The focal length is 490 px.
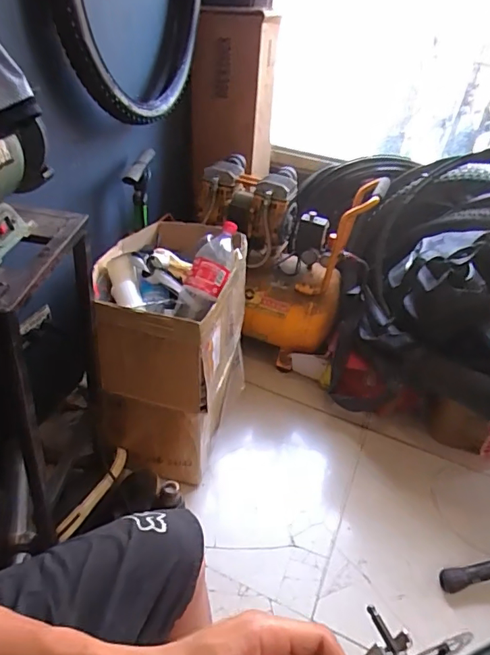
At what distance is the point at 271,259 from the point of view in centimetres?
146.5

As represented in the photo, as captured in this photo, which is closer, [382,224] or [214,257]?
[214,257]

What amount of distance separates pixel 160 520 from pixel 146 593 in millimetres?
91

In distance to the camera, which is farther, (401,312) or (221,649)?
(401,312)

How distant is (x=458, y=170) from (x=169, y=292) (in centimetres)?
88.4

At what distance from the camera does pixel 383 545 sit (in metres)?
1.200

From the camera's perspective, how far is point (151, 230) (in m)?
1.276

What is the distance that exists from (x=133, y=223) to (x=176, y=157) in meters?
0.212

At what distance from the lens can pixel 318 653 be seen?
1.039 feet

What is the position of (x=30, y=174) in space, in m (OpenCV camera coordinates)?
(-0.336, -0.240, 0.751)

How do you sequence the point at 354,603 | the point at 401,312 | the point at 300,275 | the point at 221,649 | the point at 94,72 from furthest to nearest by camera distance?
the point at 300,275, the point at 401,312, the point at 354,603, the point at 94,72, the point at 221,649

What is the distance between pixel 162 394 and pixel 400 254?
2.783ft

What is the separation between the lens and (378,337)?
1369mm

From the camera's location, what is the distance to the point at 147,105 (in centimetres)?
116.5

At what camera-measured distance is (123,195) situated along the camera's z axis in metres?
1.271

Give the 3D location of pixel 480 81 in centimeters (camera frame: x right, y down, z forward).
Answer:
(74.2, -77.7, 157.4)

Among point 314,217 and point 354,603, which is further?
point 314,217

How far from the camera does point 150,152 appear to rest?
50.38 inches

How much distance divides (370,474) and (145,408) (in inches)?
25.03

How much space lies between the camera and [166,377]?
1064 millimetres

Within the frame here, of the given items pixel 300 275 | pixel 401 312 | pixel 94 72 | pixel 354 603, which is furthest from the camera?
pixel 300 275

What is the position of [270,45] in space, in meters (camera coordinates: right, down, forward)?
(0.070, -0.784, 1.361)

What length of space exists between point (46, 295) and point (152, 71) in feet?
3.607
